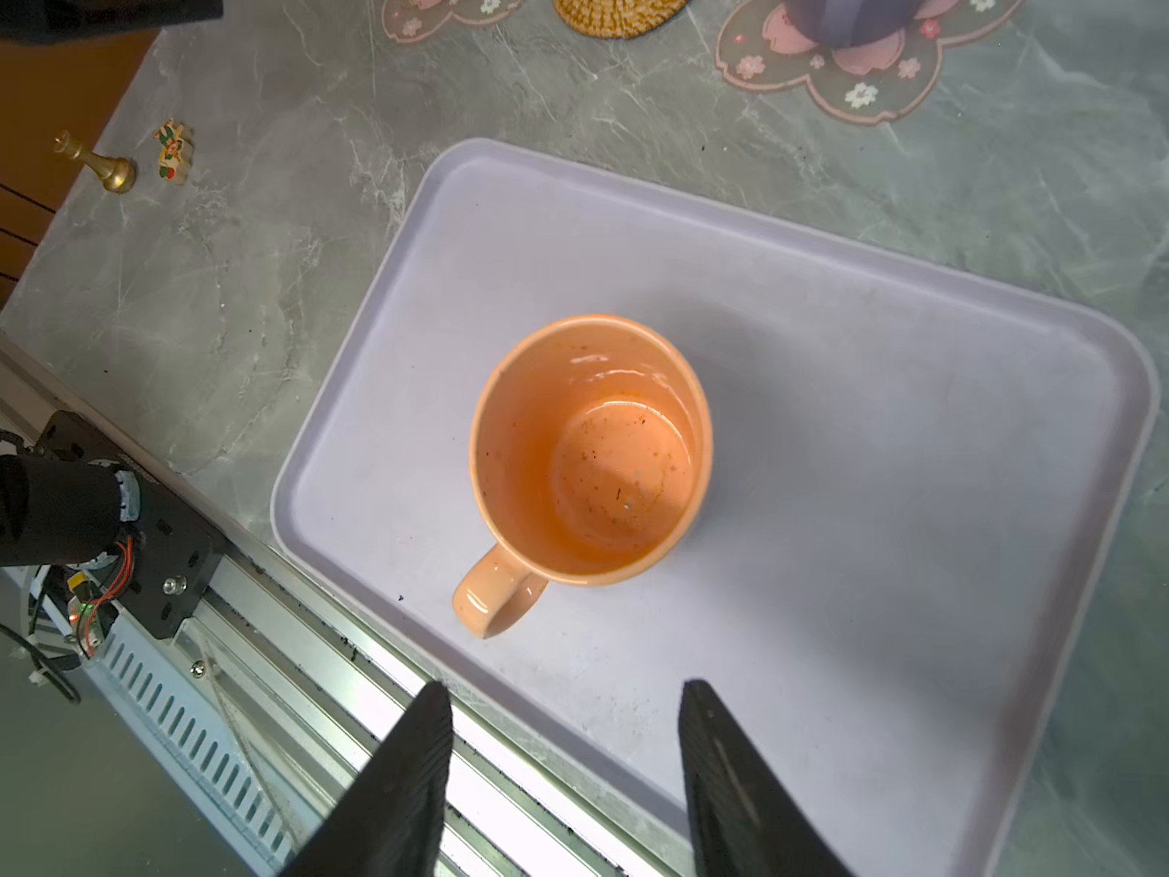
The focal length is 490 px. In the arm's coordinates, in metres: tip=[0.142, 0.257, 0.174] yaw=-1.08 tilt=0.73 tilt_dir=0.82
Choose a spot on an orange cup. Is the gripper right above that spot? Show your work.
Orange cup: at (588, 457)
Spot straight below the gripper: (656, 612)
Error right in the picture: about -0.032 m
Error up in the picture: about 0.072 m
Picture right, in the arm's axes = (cos(yaw), sin(yaw)) = (cos(-1.08), sin(-1.08)) = (0.471, -0.882)
Picture up, in the arm's axes = (-sin(yaw), cos(yaw)) = (0.882, 0.471)
Move = error right * picture right + error up * picture up = -0.032 * (0.471, -0.882) + 0.072 * (0.882, 0.471) = (0.048, 0.062) m
Target = tip + move = (0.142, 0.257) + (0.048, 0.062) = (0.190, 0.319) m
Length of the move = sqrt(0.048^2 + 0.062^2) = 0.078 m
Lined up (within 0.02 m)? 0.078 >= 0.02, so no
